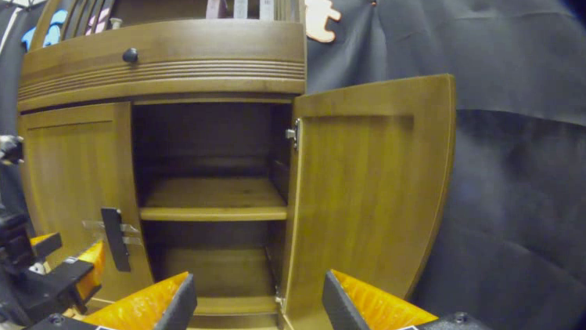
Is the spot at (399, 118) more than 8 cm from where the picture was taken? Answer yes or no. yes
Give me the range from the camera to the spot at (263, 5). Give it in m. 0.552 m
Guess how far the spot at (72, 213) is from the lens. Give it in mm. 323 mm
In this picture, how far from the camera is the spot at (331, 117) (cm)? 30.1 cm
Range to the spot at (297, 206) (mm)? 409 mm
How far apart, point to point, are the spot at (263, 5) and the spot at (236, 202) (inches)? 23.4 in
